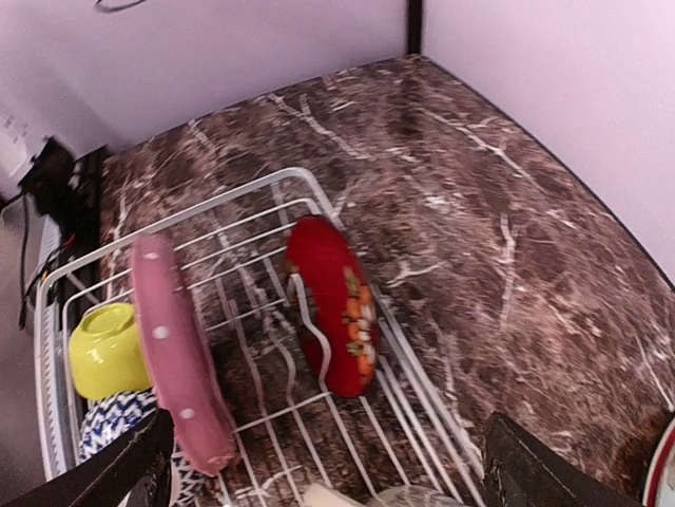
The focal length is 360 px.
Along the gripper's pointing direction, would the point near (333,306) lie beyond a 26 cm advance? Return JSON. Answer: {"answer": false}
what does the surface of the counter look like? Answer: it's dark brownish with pale, marble-like veins running through it.
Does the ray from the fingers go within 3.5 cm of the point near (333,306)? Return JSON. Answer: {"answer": false}
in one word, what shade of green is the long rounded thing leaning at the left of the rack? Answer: pink
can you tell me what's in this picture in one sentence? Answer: a wire dish rack holding a few colorful items, including a yellow cup or bowl, a pink item and a red one, sits on a dark marbled countertop.
